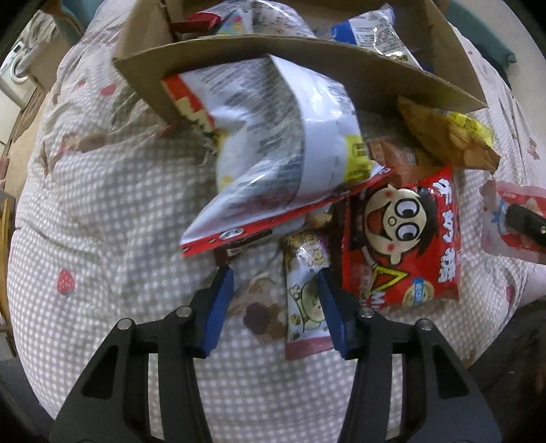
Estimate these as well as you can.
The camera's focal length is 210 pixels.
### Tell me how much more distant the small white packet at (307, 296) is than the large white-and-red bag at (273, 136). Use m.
about 0.049 m

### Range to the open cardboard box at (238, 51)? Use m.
about 0.069 m

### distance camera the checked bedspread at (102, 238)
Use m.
about 0.110 m

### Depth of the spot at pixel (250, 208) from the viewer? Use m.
about 0.068 m

